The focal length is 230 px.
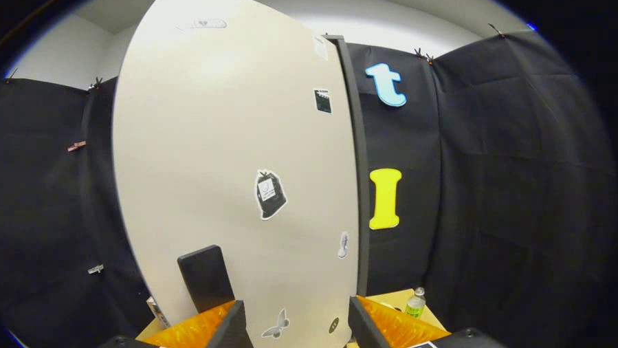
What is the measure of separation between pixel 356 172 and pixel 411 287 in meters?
1.09

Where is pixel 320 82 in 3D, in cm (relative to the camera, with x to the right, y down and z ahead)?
(1.9, -16.0, 31.6)

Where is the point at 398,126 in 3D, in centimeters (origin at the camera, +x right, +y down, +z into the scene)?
(42.6, -27.5, 100.7)

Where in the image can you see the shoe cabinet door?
[234, 179]

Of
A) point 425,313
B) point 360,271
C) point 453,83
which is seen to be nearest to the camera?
point 360,271

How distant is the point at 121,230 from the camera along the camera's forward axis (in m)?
0.68

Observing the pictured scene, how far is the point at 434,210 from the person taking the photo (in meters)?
1.04

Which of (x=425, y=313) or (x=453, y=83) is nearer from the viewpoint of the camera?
(x=425, y=313)

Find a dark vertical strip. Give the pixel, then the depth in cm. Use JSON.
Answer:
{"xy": [360, 172], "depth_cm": 39.8}

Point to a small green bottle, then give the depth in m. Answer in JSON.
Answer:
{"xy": [414, 302], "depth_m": 0.522}

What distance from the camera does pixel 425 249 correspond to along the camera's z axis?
104.0 cm

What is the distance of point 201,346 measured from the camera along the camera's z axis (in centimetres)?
6.6

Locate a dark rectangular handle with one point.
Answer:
(207,278)

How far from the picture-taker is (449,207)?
995 millimetres

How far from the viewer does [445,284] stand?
92.1cm

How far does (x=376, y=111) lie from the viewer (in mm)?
991

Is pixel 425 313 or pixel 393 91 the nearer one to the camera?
pixel 425 313

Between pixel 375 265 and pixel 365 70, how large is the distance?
111.2 centimetres

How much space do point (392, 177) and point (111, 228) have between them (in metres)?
1.31

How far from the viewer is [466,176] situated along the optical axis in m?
0.89

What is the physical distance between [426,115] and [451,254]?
828mm
